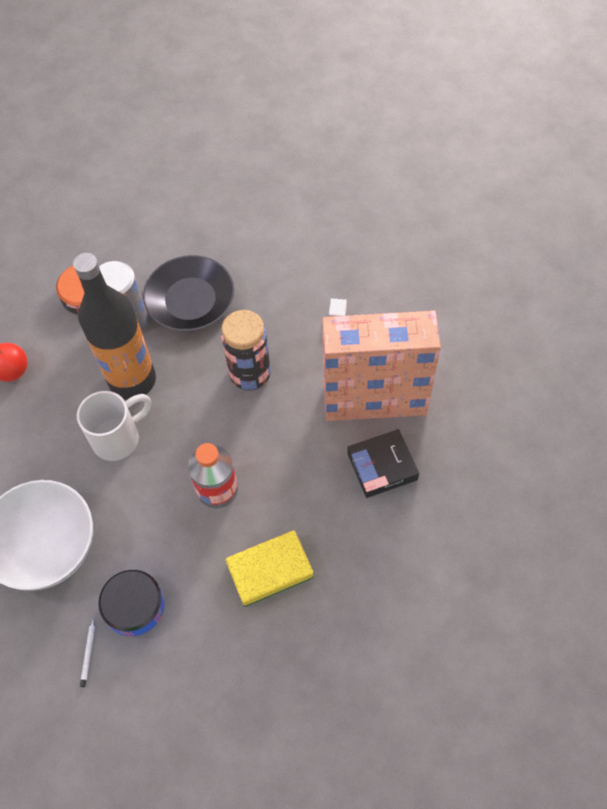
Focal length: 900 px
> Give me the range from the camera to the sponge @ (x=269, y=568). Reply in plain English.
Around 1.23 m.
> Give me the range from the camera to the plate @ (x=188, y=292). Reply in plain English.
Around 1.47 m.
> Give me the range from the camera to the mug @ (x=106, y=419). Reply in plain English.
Around 1.36 m.
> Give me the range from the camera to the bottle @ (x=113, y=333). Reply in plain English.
Around 1.22 m.
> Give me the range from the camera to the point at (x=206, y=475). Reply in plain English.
Around 1.22 m.
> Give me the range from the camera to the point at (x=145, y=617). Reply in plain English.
Around 1.19 m.
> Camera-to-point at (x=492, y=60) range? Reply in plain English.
Its depth is about 1.71 m.
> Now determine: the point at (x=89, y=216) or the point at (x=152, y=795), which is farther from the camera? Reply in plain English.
The point at (x=89, y=216) is farther.
